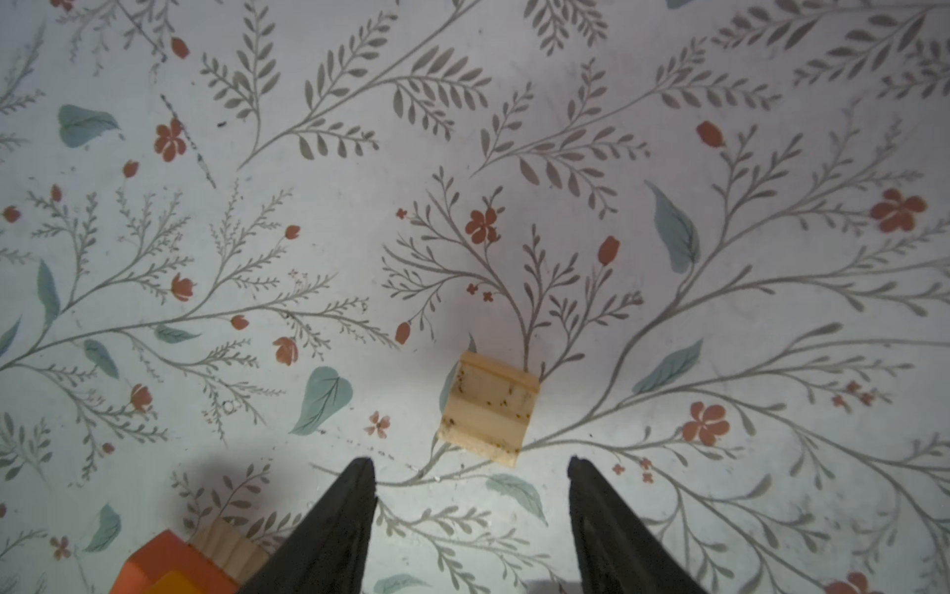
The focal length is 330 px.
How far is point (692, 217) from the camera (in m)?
0.119
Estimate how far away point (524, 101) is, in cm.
12.5
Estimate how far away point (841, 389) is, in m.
0.115
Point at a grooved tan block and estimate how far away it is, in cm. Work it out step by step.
Location: (489, 406)
Edge pixels: (448, 395), (529, 421)
Size in the image = sqrt((529 - 448)^2 + (421 - 395)^2) = 85 px
Actual size: about 3.0 cm
Distance = focal length * actual size / size in the image = 330 * 3.0 / 85 = 11.6 cm
